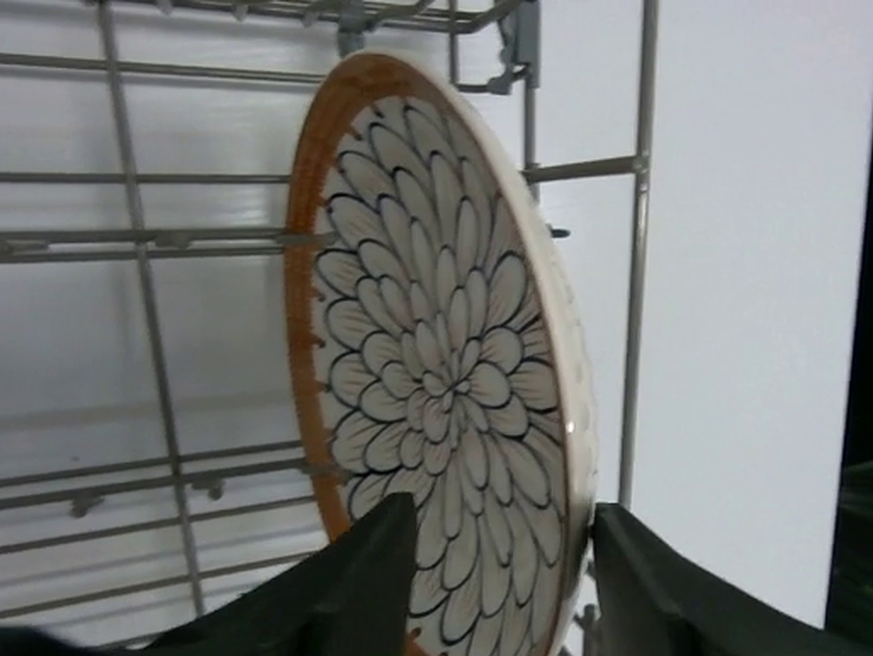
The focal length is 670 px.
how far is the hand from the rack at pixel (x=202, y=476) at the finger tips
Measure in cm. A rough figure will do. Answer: 21
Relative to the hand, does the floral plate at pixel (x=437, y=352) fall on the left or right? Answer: left
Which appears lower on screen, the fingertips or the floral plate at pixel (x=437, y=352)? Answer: the fingertips
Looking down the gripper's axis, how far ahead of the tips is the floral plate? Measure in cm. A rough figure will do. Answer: 7
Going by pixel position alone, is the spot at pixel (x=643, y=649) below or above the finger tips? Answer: below
